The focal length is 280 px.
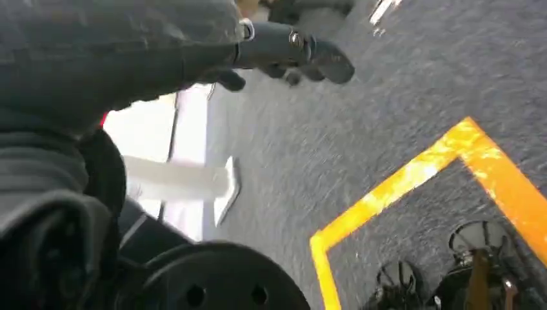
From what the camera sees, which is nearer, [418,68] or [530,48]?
[530,48]

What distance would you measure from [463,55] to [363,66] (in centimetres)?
17.9

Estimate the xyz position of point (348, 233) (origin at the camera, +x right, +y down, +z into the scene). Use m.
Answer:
(0.127, 0.141, 0.500)

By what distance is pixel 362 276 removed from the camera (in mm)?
460

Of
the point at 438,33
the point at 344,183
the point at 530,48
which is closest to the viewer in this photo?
the point at 530,48

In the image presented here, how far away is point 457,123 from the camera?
36.2cm

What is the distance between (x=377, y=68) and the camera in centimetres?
48.5

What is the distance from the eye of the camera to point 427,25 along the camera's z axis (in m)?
0.408

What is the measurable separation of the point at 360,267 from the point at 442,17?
1.321ft

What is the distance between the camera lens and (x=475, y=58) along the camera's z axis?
13.64 inches

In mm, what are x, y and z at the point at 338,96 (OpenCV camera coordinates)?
(124, -122, 573)

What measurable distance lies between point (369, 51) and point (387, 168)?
0.219 meters

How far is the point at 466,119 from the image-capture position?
1.149 ft

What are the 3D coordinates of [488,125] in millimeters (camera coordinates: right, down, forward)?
(253, -36, 329)

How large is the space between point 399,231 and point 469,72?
0.239 m

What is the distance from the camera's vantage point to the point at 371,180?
47.7 centimetres

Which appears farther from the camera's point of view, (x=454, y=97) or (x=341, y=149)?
(x=341, y=149)

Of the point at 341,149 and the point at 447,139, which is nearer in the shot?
the point at 447,139

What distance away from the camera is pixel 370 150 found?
1.601 feet

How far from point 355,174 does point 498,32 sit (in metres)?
0.287

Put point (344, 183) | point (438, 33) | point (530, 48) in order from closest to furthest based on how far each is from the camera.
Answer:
point (530, 48) < point (438, 33) < point (344, 183)

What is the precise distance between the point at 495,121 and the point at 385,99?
173 millimetres

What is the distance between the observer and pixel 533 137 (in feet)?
0.958
